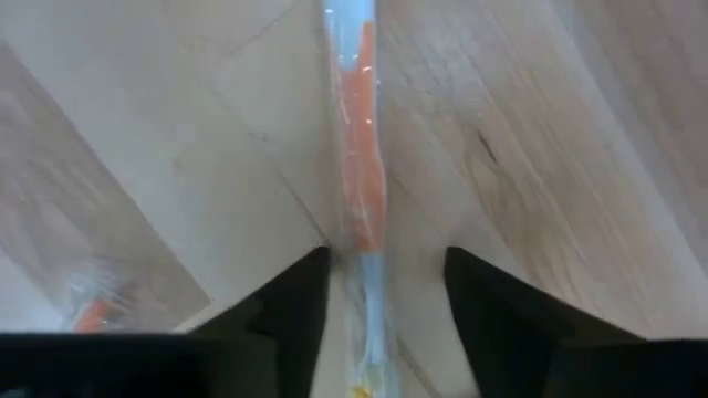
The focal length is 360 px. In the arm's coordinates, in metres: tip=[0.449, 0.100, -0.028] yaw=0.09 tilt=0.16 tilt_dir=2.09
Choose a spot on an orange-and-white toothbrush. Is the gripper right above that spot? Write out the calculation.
Orange-and-white toothbrush: at (358, 189)
Spot straight below the gripper: (389, 261)
Gap right in the picture ≈ -0.008 m
Gap up in the picture ≈ 0.027 m
Picture right, in the arm's axes = (cos(yaw), sin(yaw)) = (cos(0.09), sin(0.09)) = (0.996, 0.090)
Picture up, in the arm's axes = (-sin(yaw), cos(yaw)) = (-0.090, 0.996)
Move = gap right × picture right + gap up × picture up = -0.008 × (0.996, 0.090) + 0.027 × (-0.090, 0.996) = (-0.010, 0.026) m
New position = tip + move = (0.449, 0.100) + (-0.010, 0.026) = (0.439, 0.126) m
Distance to move = √((-0.010)² + 0.026²) = 0.028 m
Lined up (within 0.02 m)? 0.028 ≥ 0.02, so no
